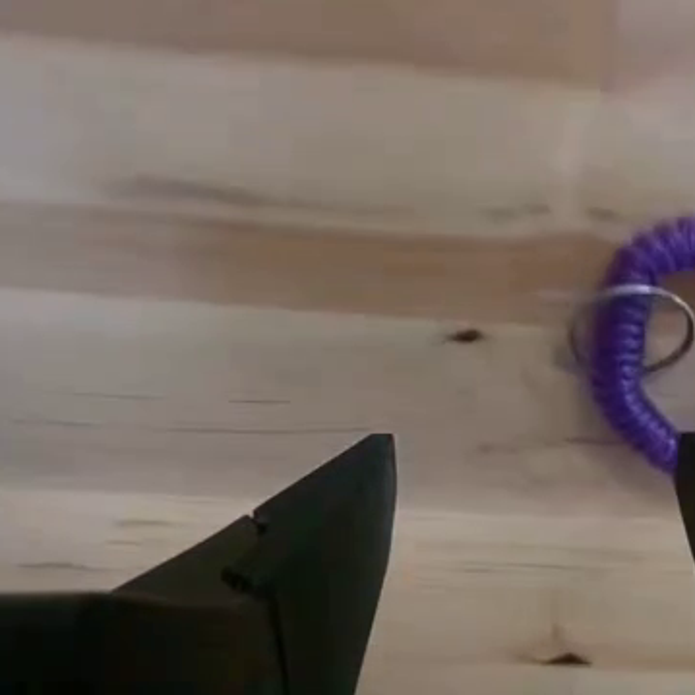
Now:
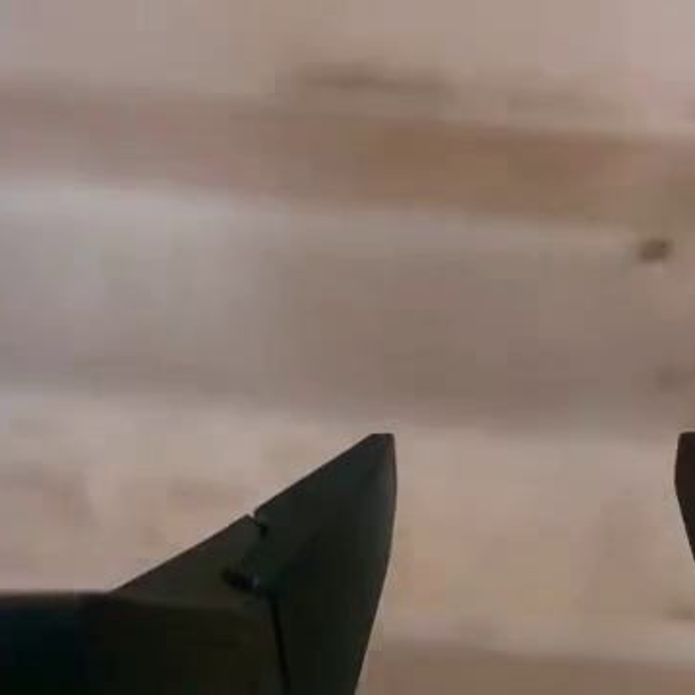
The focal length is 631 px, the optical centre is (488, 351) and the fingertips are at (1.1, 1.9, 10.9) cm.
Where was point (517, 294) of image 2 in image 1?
[349, 377]
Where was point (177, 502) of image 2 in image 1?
[28, 577]
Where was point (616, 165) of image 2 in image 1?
[427, 265]
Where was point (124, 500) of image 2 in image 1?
out of view
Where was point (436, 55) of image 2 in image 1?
[255, 173]
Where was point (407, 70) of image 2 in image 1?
[228, 187]
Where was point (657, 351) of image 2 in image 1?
[478, 426]
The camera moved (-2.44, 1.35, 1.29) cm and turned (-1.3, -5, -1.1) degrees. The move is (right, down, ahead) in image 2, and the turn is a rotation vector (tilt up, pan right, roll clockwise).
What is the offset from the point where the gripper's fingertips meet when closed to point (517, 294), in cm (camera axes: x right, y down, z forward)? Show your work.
Match in image 1: (349, 377)
Lens distortion: small
With the camera's turn undone = (349, 377) rotated by (1.3, 5, 1.1) degrees = (406, 360)
Disparity in x = 406 - 517 = -111 px
Pixels from centre = 406 - 488 = -82 px
Depth = (focal length · move right - pixels from centre · move ahead) / disparity = (631 · (-2.44) - (-82) · 1.29) / (-111) = (-1539.64 - (-105.78)) / (-111) = -1433.86 / (-111) = 12.9 cm
Right of the camera = (x - centre x) · depth / focal length = (517 - 488) · 12.9 / 631 = 0.6 cm
Down from the camera = (y - centre y) · depth / focal length = (294 - 351) · 12.9 / 631 = -1.2 cm
From the fingertips = (right, down, depth) - fingertips = (0.6, -1.2, 12.9) - (1.1, 1.9, 10.9) = (-0.5, -3.1, 2.0) cm
Between the fingers? no
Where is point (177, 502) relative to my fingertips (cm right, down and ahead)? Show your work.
Match in image 1: (28, 577)
Lens distortion: small
With the camera's turn undone = (28, 577) rotated by (1.3, 5, 1.1) degrees = (107, 541)
Disparity in x = 107 - 177 = -70 px
Pixels from centre = 107 - 488 = -381 px
Depth = (focal length · move right - pixels from centre · move ahead) / disparity = (631 · (-2.44) - (-381) · 1.29) / (-70) = (-1539.64 - (-491.49)) / (-70) = -1048.15 / (-70) = 15.0 cm
Right of the camera = (x - centre x) · depth / focal length = (177 - 488) · 15.0 / 631 = -7.4 cm
Down from the camera = (y - centre y) · depth / focal length = (502 - 351) · 15.0 / 631 = 3.6 cm
From the fingertips = (right, down, depth) - fingertips = (-7.4, 3.6, 15.0) - (1.1, 1.9, 10.9) = (-8.5, 1.7, 4.1) cm
Between the fingers? no
